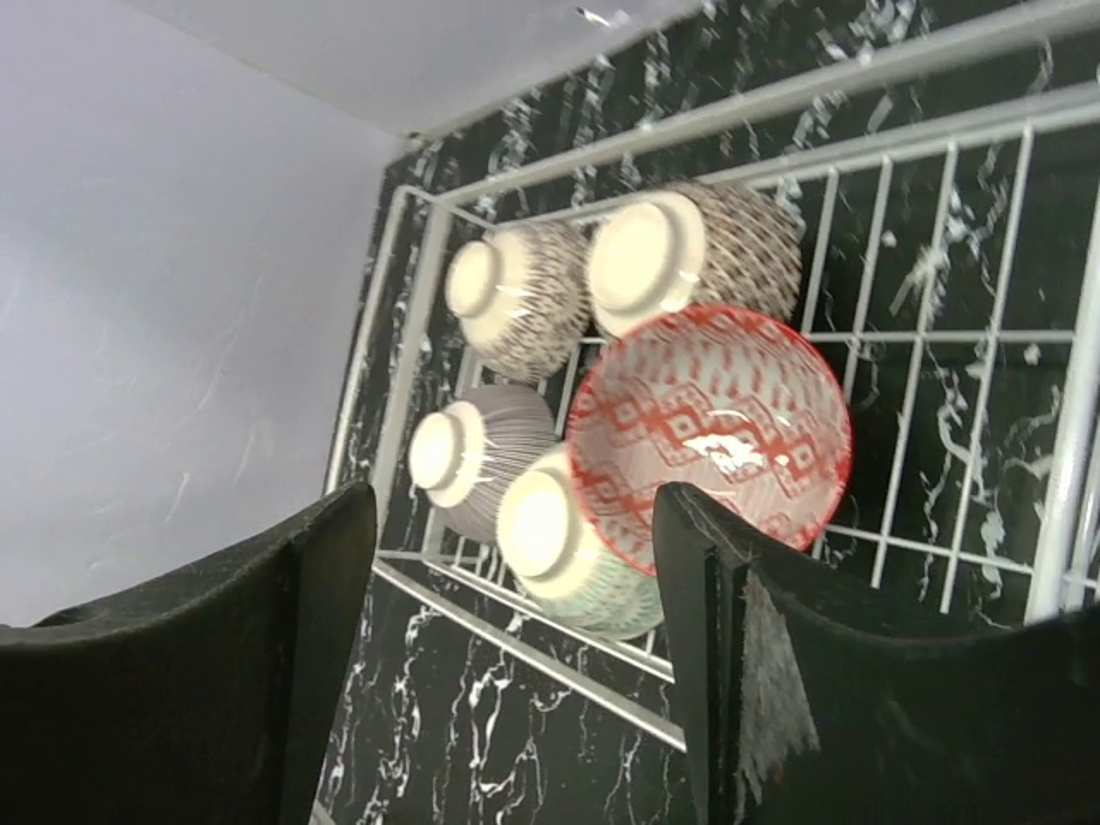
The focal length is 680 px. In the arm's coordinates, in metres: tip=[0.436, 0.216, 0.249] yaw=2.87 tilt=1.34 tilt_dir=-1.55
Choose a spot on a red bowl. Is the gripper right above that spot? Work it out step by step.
Red bowl: at (715, 399)
Spot straight below the gripper: (933, 564)
Error right in the picture: about -0.062 m
Error up in the picture: about 0.080 m
Picture right, in the arm's axes = (cos(yaw), sin(yaw)) = (cos(2.87), sin(2.87)) = (-0.963, 0.268)
Picture up, in the arm's axes = (-sin(yaw), cos(yaw)) = (-0.268, -0.963)
Move = error right * picture right + error up * picture up = -0.062 * (-0.963, 0.268) + 0.080 * (-0.268, -0.963) = (0.038, -0.094) m
Goal = tip + move = (0.436, 0.216) + (0.038, -0.094) = (0.474, 0.122) m
Distance to move = sqrt(0.038^2 + (-0.094)^2) = 0.101 m
Lined up (within 0.02 m)? 0.101 >= 0.02, so no
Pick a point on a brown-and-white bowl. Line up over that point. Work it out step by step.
Brown-and-white bowl: at (684, 244)
Spot straight below the gripper: (933, 564)
Error right in the picture: about -0.045 m
Error up in the picture: about 0.141 m
Picture right, in the arm's axes = (cos(yaw), sin(yaw)) = (cos(2.87), sin(2.87)) = (-0.963, 0.268)
Picture up, in the arm's axes = (-sin(yaw), cos(yaw)) = (-0.268, -0.963)
Move = error right * picture right + error up * picture up = -0.045 * (-0.963, 0.268) + 0.141 * (-0.268, -0.963) = (0.006, -0.148) m
Goal = tip + move = (0.436, 0.216) + (0.006, -0.148) = (0.442, 0.068) m
Distance to move = sqrt(0.006^2 + (-0.148)^2) = 0.148 m
Lined up already (within 0.02 m)? 0.148 >= 0.02, so no
